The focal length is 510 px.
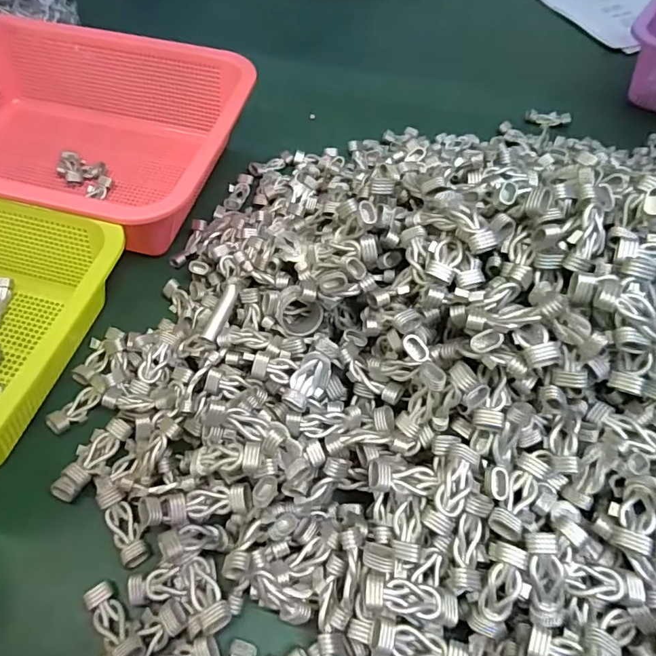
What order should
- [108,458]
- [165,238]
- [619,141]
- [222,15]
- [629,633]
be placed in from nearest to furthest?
[629,633] → [108,458] → [165,238] → [619,141] → [222,15]

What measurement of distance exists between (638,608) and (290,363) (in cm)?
20.3

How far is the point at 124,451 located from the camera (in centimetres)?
31.7

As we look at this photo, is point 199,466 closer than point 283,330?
Yes

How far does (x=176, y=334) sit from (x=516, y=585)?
24.3cm

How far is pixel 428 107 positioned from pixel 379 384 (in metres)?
0.38

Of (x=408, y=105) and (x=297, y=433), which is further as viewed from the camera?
(x=408, y=105)

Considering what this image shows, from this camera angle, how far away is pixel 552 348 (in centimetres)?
24.8

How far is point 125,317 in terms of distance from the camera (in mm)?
386

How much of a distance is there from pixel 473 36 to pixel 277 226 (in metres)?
0.49

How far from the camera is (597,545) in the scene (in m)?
0.27

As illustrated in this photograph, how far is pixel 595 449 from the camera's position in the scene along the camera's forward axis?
0.935 feet

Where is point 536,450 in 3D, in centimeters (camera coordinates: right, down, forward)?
(11.3, 6.6, 29.5)

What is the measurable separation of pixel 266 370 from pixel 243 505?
0.07m

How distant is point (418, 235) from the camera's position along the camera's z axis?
29.5 cm

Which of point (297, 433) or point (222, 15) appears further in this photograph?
point (222, 15)

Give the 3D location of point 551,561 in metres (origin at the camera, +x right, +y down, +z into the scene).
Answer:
(0.104, 0.109, 0.259)

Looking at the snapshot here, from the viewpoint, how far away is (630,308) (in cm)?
24.2

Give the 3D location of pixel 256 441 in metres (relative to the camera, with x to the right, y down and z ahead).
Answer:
(-0.038, 0.059, 0.272)

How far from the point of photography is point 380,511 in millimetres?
282

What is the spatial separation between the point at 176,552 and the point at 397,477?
12.0 centimetres

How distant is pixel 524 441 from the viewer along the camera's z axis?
292 mm

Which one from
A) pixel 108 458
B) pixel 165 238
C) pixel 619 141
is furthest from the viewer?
pixel 619 141
